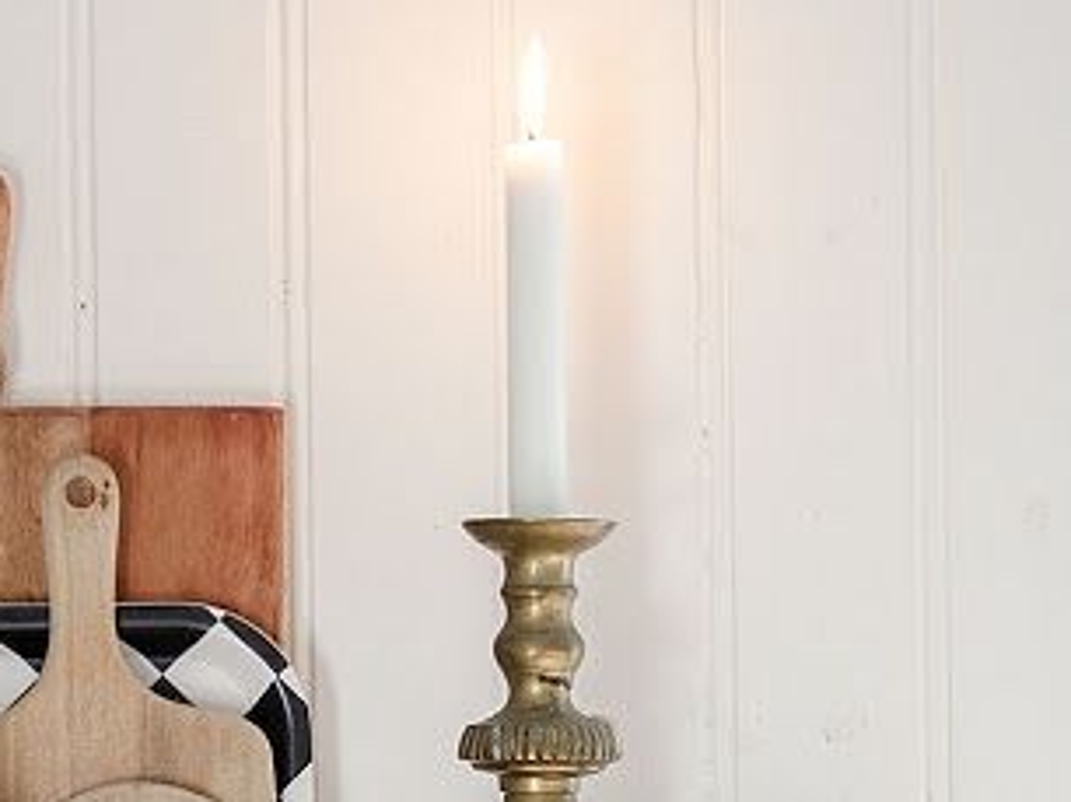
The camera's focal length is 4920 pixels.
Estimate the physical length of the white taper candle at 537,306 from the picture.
0.18 m
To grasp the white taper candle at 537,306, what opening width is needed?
0.02 m
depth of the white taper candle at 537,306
1.84 m
